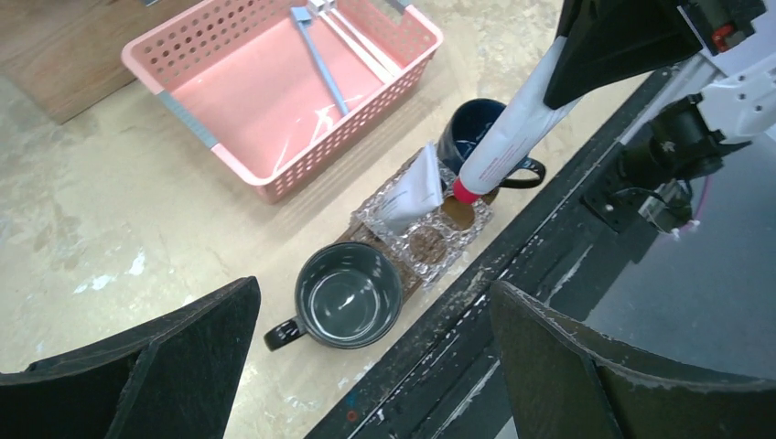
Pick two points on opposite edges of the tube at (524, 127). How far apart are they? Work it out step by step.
Actual size ≈ 3.3 cm
Edges: (503, 112), (540, 139)
Apparent size = √((540 - 503)² + (139 - 112)²) = 46 px
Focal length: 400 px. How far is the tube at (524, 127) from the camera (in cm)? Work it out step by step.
Depth = focal length · actual size / apparent size = 400 · 3.3 / 46 = 28.7 cm
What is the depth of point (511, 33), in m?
0.611
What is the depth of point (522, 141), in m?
0.276
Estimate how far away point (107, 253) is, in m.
0.410
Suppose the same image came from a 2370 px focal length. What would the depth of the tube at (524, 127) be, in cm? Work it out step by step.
Depth = focal length · actual size / apparent size = 2370 · 3.3 / 46 = 170.0 cm
